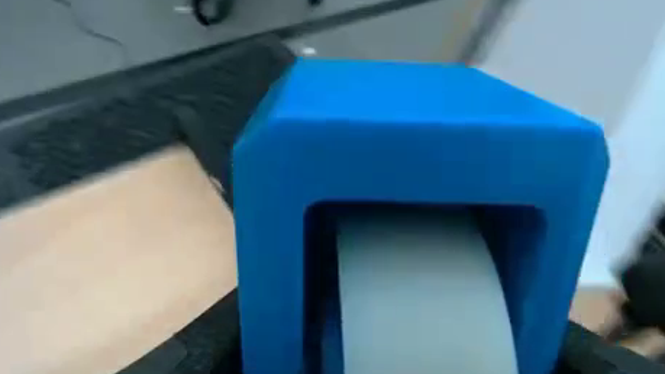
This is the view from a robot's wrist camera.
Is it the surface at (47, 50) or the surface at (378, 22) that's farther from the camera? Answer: I think the surface at (378, 22).
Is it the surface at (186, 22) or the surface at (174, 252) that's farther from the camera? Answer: I think the surface at (186, 22).
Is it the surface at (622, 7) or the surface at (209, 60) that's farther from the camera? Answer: I think the surface at (209, 60).
